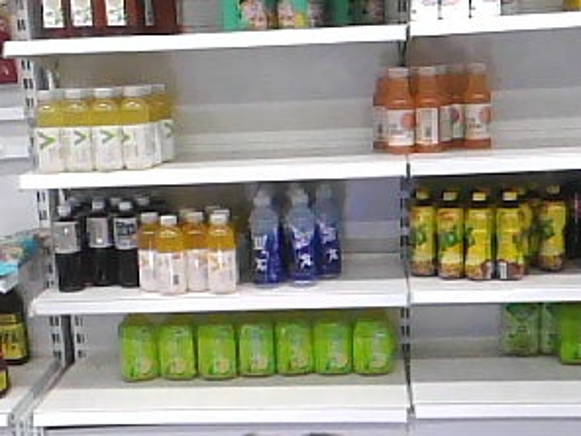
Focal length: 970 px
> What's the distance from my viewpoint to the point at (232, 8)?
2.14 m
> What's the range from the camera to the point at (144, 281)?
2.10 m
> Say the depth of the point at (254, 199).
2.34 m
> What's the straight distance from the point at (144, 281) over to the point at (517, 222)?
0.85 m
